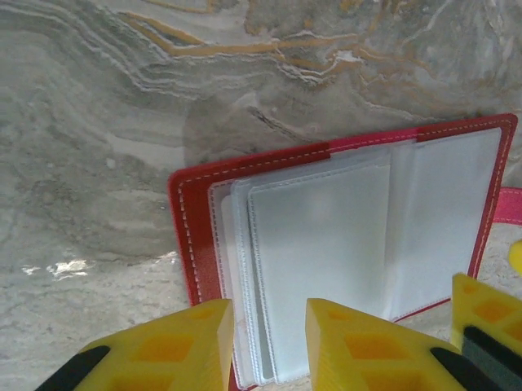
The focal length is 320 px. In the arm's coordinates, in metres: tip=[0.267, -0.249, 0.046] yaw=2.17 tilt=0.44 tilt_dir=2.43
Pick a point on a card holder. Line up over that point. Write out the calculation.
Card holder: at (192, 236)
Spot straight below the gripper: (241, 274)
Offset right in the image: about -0.016 m
Offset up in the image: about 0.018 m
Image right, in the arm's axes = (cos(yaw), sin(yaw)) = (cos(2.17), sin(2.17)) = (-0.564, 0.826)
Image up, in the arm's axes = (-sin(yaw), cos(yaw)) = (-0.826, -0.564)
Move = offset right * image right + offset up * image up = -0.016 * (-0.564, 0.826) + 0.018 * (-0.826, -0.564) = (-0.006, -0.023) m
Goal = tip + move = (0.267, -0.249) + (-0.006, -0.023) = (0.261, -0.272) m
Length of the move = sqrt((-0.006)^2 + (-0.023)^2) = 0.024 m
Lined up to begin with (within 0.02 m)? 0.024 >= 0.02, so no
